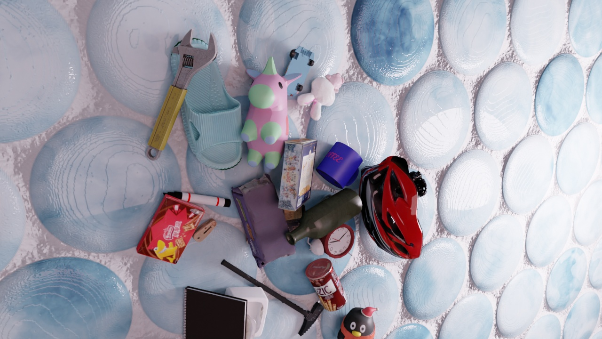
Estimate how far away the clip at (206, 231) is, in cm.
93.4
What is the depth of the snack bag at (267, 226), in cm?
96.5
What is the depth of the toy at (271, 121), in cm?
91.2
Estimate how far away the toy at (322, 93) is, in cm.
99.9
